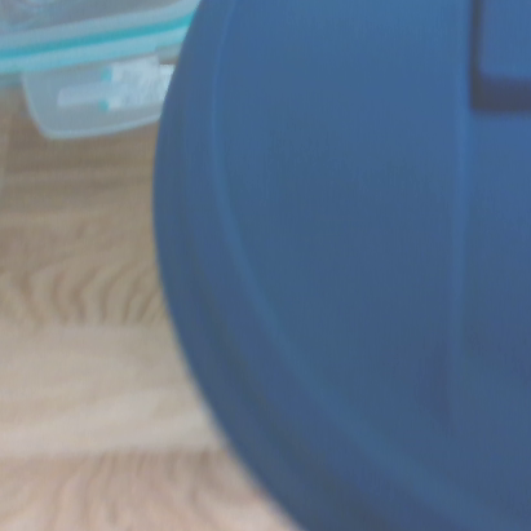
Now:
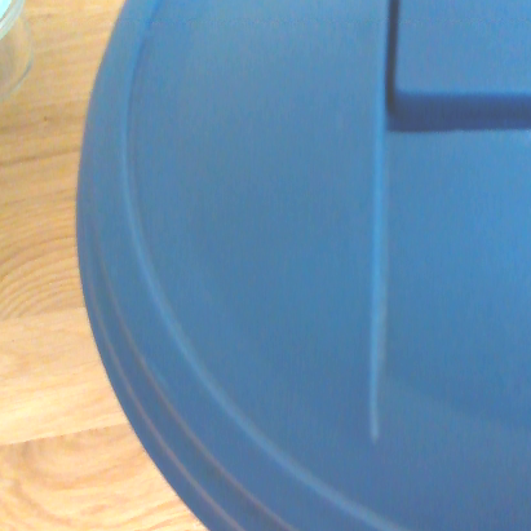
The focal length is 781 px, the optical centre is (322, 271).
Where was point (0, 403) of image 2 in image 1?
[181, 406]
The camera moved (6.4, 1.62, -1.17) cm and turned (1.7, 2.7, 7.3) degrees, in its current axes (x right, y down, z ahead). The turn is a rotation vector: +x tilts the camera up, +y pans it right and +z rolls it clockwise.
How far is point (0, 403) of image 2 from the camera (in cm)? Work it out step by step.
Same point in image 1: (181, 406)
Lens distortion: small
With the camera's turn undone = (181, 406) rotated by (-1.7, -2.7, -7.3) degrees = (162, 451)
Disparity in x = 162 - 0 = 162 px
Pixels from centre = 162 - 322 = -160 px
Depth = (focal length · move right - pixels from centre · move ahead) / disparity = (781 · 6.4 - (-160) · (-1.17)) / 162 = (4998.4 - 187.2) / 162 = 4811.2 / 162 = 29.7 cm
